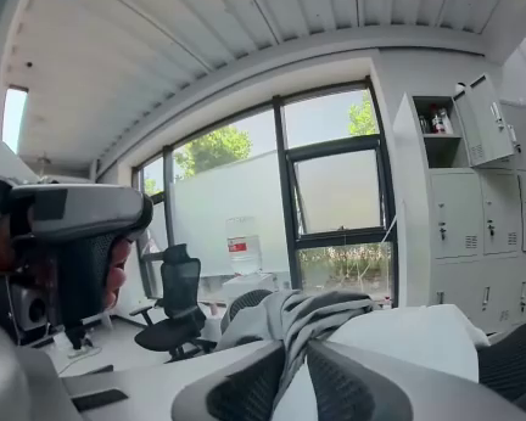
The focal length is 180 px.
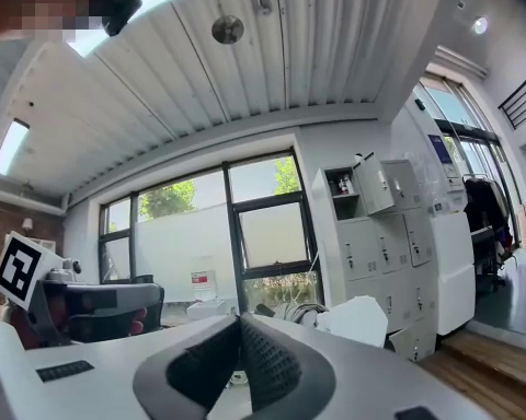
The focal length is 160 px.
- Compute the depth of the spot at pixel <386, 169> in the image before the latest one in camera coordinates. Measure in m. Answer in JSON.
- {"answer_m": 1.51}
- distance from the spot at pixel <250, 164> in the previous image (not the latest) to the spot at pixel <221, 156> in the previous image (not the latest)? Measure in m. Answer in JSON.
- {"answer_m": 0.46}
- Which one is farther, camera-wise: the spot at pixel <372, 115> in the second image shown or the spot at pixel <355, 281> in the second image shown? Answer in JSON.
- {"answer": "spot at pixel <372, 115> in the second image shown"}
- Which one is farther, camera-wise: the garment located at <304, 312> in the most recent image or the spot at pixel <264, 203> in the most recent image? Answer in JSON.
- {"answer": "spot at pixel <264, 203> in the most recent image"}
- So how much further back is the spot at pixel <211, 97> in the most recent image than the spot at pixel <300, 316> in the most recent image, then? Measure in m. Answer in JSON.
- {"answer_m": 1.40}
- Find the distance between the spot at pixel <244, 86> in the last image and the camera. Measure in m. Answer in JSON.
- {"answer_m": 1.74}
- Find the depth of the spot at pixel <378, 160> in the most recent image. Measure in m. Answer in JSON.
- {"answer_m": 1.20}
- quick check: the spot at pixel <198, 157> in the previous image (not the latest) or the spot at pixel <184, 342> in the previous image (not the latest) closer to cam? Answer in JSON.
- {"answer": "spot at pixel <184, 342> in the previous image (not the latest)"}
